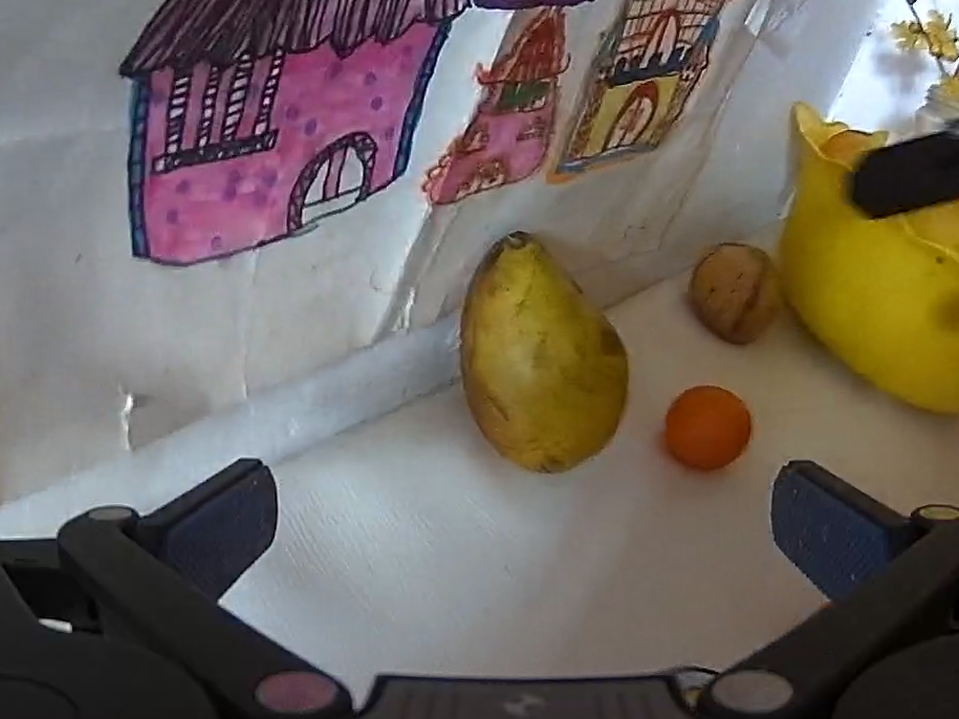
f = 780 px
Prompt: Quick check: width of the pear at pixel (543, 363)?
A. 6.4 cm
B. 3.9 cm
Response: A. 6.4 cm

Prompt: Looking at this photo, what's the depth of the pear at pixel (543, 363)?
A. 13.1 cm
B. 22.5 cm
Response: B. 22.5 cm

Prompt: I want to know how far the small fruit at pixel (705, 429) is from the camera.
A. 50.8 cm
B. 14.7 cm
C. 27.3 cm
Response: C. 27.3 cm

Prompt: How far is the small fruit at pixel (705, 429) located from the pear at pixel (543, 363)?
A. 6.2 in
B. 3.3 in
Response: B. 3.3 in

